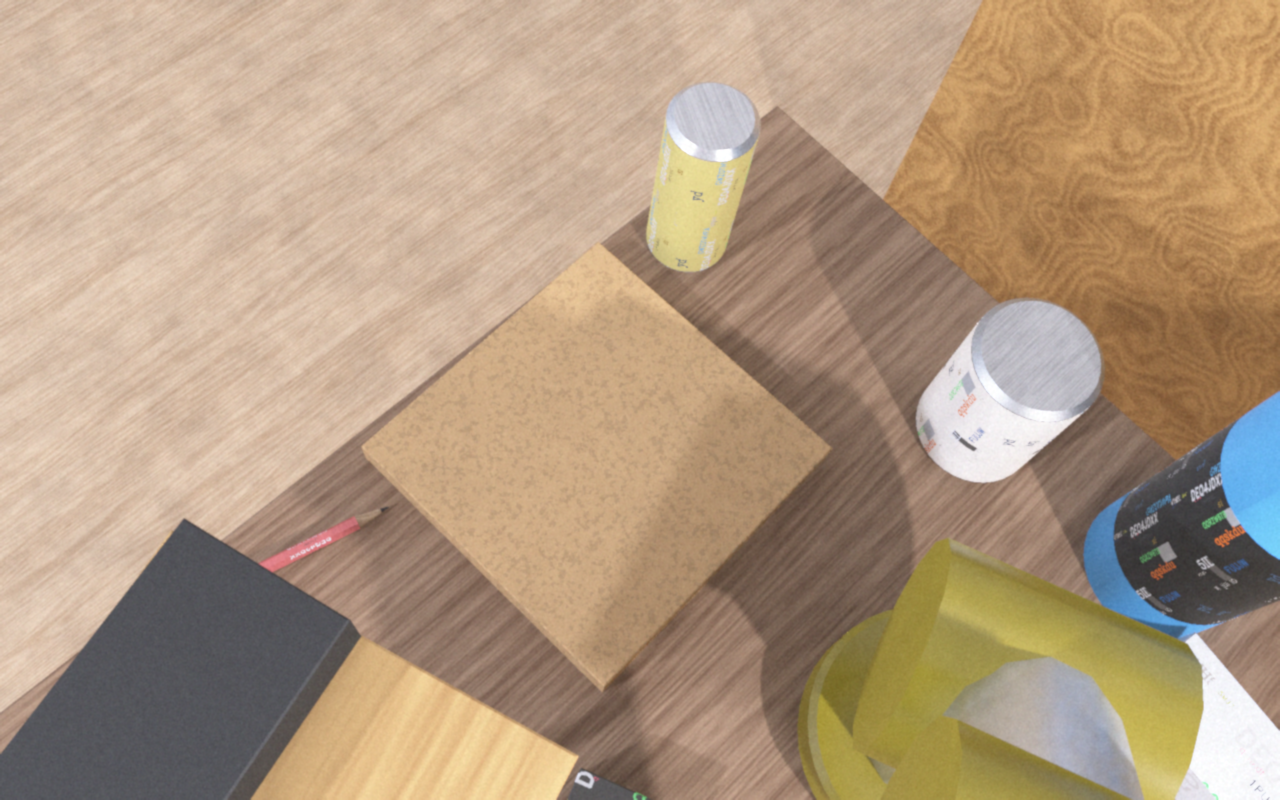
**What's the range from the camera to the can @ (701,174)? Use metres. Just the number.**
0.659

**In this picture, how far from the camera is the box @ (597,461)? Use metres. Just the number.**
0.690

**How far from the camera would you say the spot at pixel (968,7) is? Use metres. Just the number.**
1.860

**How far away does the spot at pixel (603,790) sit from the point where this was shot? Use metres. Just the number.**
0.604

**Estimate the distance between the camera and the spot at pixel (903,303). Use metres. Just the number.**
0.771

